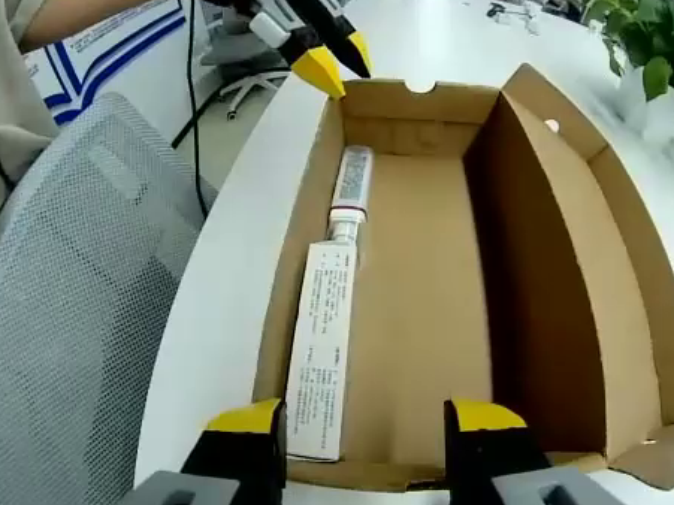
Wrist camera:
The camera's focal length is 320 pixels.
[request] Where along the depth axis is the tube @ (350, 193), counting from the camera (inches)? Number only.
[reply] 9.8
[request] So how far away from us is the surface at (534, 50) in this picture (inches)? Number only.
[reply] 21.2
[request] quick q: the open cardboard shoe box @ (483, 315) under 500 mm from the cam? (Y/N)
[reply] Y
